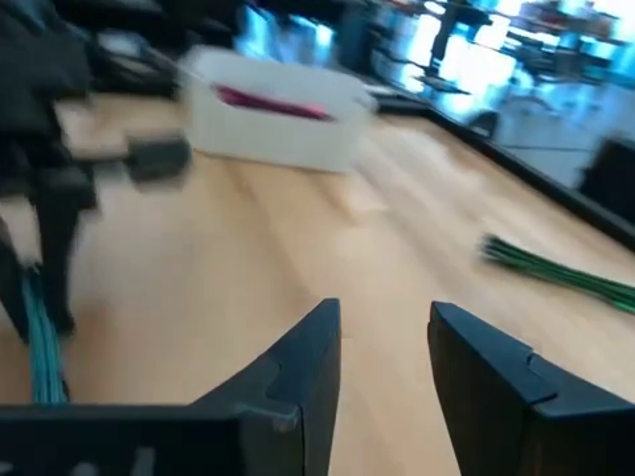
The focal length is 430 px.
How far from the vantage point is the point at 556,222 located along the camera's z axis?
0.484m

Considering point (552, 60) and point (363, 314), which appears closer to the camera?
point (363, 314)

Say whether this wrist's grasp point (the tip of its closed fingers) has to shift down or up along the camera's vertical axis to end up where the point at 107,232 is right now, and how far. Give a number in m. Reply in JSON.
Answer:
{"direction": "up", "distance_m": 0.024}

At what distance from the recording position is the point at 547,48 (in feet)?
13.628

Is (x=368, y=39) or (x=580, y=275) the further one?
(x=368, y=39)

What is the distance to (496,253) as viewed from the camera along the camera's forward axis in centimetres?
37.8

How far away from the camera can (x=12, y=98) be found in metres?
0.191

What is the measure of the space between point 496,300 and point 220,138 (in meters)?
0.313

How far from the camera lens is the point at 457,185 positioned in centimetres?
52.4

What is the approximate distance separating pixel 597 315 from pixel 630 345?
0.034 meters

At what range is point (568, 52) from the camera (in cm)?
409.9

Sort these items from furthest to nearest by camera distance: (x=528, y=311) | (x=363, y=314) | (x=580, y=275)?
(x=580, y=275) → (x=528, y=311) → (x=363, y=314)

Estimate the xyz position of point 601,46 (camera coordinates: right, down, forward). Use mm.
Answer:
(2772, -1868, 3967)

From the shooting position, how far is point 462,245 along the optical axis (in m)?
0.401

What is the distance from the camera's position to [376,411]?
23.1 centimetres

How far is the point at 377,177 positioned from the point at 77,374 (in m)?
0.364

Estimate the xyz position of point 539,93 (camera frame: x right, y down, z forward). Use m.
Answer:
(2.324, -1.518, 4.316)

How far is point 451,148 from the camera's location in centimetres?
64.3

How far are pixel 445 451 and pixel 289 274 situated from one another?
0.159m

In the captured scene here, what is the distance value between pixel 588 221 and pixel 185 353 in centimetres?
48.5

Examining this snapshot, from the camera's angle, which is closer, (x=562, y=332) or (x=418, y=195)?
(x=562, y=332)

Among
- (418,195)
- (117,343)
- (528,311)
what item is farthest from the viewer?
(418,195)

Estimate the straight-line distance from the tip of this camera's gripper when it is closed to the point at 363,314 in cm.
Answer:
19.2

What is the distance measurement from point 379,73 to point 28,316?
16.029 feet

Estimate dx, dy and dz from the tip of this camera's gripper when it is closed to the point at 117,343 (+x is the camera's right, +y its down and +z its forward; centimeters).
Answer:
(-12.9, 3.9, 13.7)

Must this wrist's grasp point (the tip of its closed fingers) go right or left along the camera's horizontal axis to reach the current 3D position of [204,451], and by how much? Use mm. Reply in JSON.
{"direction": "left", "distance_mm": 28}

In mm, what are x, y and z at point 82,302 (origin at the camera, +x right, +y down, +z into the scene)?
(-140, 38, 266)
